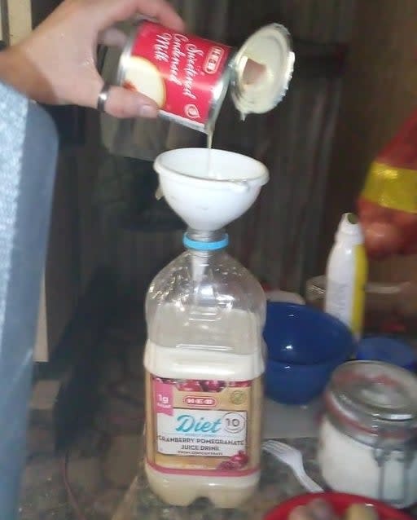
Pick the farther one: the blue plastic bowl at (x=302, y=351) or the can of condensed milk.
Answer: the blue plastic bowl
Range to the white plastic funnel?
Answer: 825 mm
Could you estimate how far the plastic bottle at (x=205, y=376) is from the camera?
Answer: 858 mm
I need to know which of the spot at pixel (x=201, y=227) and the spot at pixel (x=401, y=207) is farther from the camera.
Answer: the spot at pixel (x=401, y=207)
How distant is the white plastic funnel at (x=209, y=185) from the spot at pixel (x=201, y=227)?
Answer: 59 mm
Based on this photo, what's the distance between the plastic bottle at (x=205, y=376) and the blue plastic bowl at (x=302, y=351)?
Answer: 206 mm
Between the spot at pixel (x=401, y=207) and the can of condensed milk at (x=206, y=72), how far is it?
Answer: 257 mm
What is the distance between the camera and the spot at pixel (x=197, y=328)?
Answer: 949 mm
